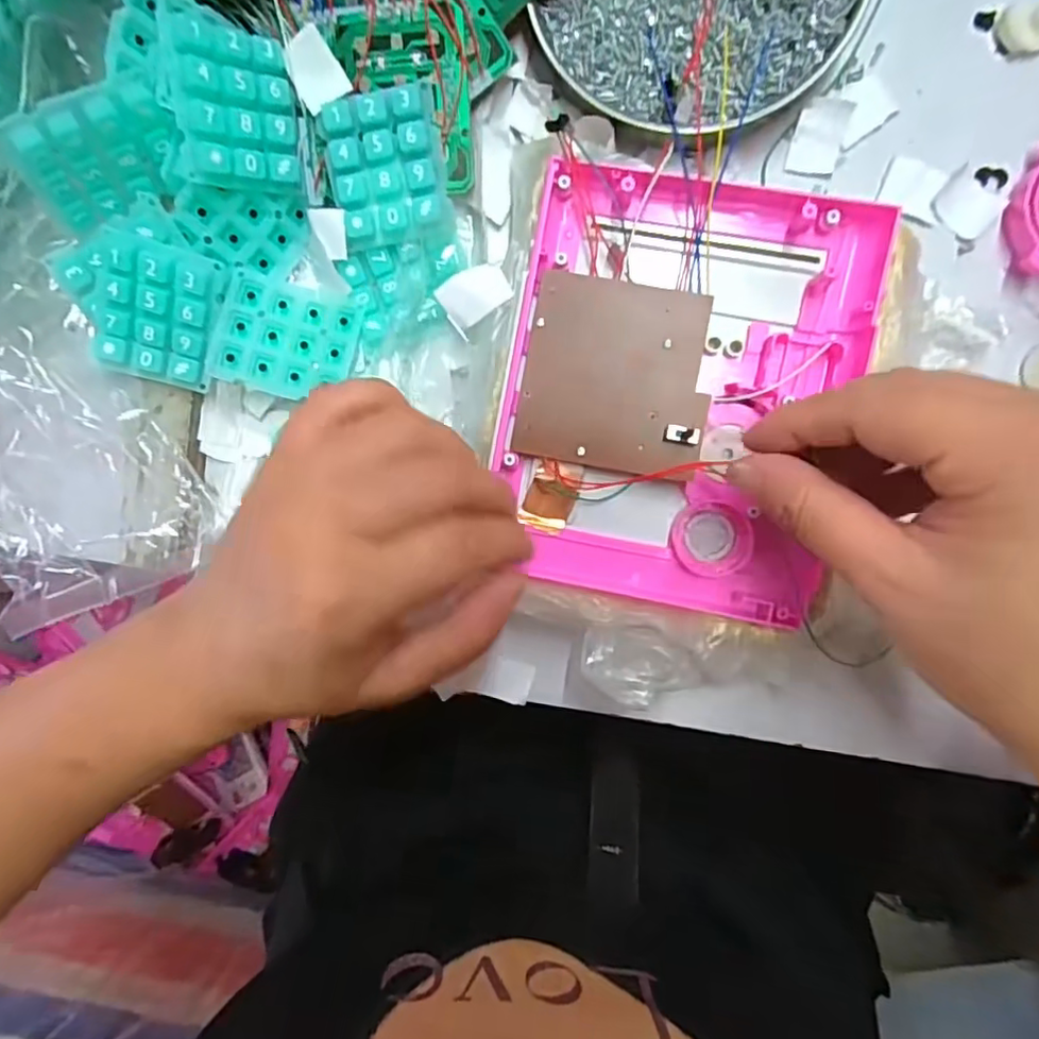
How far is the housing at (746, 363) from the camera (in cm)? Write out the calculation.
Edge pixels: (734, 182), (648, 603)
Real span ≈ 17.2 cm
Span in pixels = √((734 - 648)² + (603 - 182)²) = 430 px
Focal length ≈ 640 px
Distance from the camera = focal length × real span / span in pixels = 640 × 17.2 / 430 = 25.6 cm
